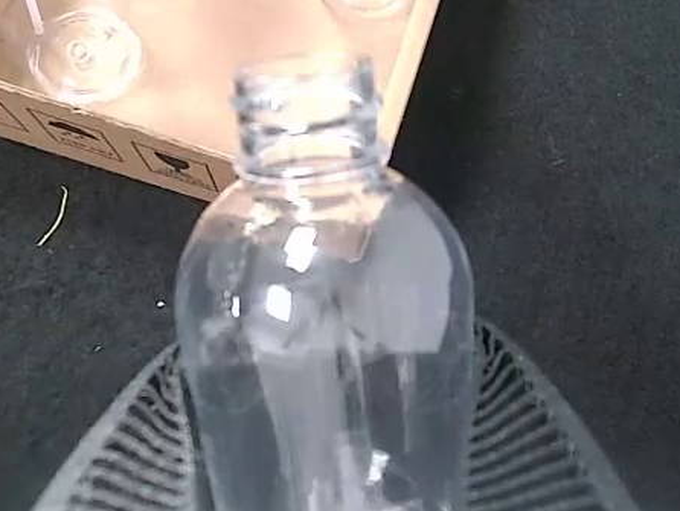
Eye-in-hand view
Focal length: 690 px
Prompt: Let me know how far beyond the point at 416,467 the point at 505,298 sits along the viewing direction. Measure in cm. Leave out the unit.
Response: 9.9

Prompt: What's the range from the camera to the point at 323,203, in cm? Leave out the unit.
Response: 12.3

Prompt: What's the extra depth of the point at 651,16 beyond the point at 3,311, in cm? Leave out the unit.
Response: 3.5

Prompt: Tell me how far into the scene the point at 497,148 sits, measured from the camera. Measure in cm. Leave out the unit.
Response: 24.5

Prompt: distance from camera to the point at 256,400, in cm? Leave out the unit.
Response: 12.4

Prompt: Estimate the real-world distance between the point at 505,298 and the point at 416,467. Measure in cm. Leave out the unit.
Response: 11.0

